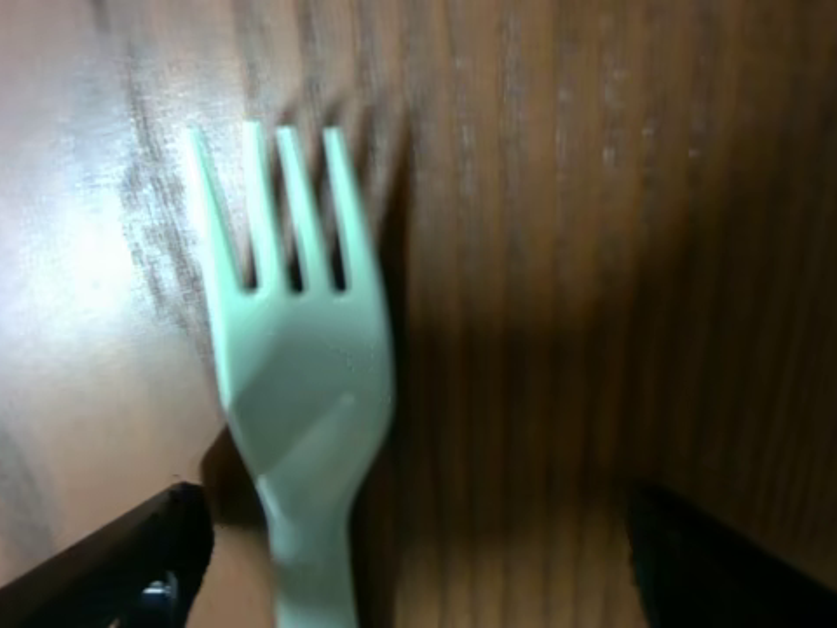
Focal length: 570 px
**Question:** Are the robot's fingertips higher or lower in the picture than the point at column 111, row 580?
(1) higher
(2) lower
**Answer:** 1

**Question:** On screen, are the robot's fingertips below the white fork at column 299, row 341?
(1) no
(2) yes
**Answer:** 2

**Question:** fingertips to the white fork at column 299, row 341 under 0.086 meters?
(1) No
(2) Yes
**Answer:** 2

